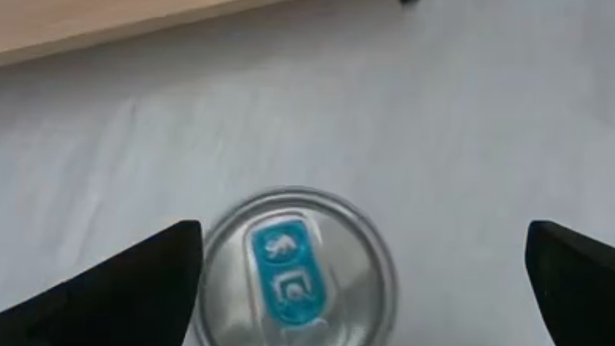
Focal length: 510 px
### From where the camera stands, is the spot at column 224, row 44 or the spot at column 64, row 19 closer?
the spot at column 64, row 19

### From where the camera stands, is the spot at column 565, row 47 or the spot at column 601, row 309 closer?
the spot at column 601, row 309

### From where the camera stands, is the spot at column 583, row 136 or the spot at column 14, row 117 closer?
the spot at column 14, row 117

### How far does the camera sit from the spot at column 242, row 250? Use inches.
10.2 inches

### How far are the spot at column 14, row 117 and the spot at column 583, row 136 from each other? Use inches.
12.5 inches

### How far apart, point to point, are the spot at column 601, row 309 and the spot at column 224, row 44? Use inches.
9.3 inches

